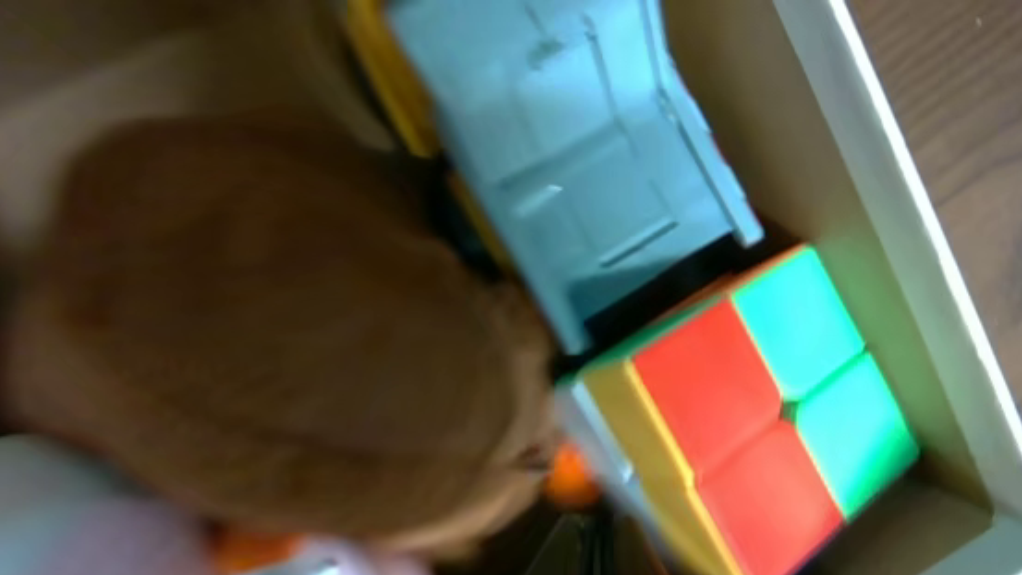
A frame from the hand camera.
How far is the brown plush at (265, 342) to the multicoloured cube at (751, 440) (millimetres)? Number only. 86
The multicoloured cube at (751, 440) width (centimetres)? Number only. 5
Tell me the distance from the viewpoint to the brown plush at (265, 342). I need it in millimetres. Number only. 102
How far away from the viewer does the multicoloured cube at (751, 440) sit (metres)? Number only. 0.11
